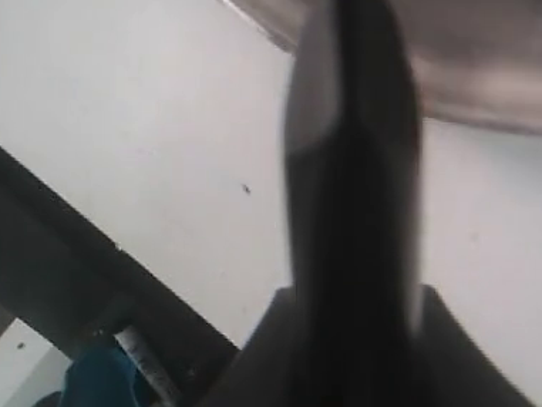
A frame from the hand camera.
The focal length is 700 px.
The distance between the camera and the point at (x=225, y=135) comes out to 0.238 m.
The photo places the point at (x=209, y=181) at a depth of 0.253 m.
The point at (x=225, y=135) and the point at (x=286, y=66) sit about 0.039 m from each other.
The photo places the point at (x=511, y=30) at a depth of 0.168 m.
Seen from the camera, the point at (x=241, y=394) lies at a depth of 0.086 m.
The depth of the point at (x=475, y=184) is 0.193 m.
